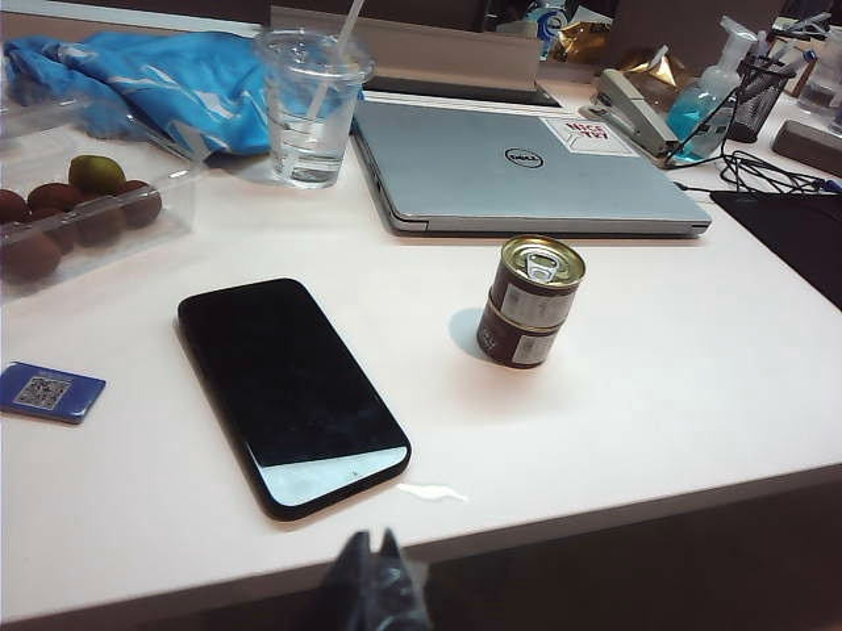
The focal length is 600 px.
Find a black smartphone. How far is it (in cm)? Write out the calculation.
Pixel: (290, 392)
Edge pixels: (223, 421), (352, 357)
Size in pixels = sqrt((352 - 223)**2 + (421 - 357)**2) = 144 px
True size ~ 8.3 cm
Depth = focal length * true size / size in pixels = 600 * 8.3 / 144 = 34.6 cm
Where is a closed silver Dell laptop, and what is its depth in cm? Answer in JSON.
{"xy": [526, 171], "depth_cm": 58.8}
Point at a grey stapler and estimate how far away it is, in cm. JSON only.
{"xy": [632, 118], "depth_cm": 74.6}
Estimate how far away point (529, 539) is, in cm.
32.2
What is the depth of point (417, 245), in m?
0.49
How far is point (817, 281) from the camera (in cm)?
57.8
